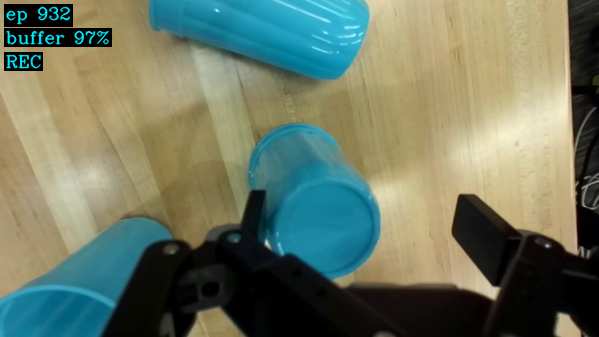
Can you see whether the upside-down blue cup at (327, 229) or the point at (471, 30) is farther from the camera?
The point at (471, 30)
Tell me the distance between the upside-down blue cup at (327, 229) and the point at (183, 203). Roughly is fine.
6in
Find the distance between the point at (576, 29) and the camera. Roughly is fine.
52in
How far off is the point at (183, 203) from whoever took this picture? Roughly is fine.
10in
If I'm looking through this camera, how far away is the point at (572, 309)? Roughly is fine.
4in
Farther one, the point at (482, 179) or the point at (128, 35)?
The point at (482, 179)
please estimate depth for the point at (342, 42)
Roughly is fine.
8in
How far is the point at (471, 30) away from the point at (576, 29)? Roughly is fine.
58in
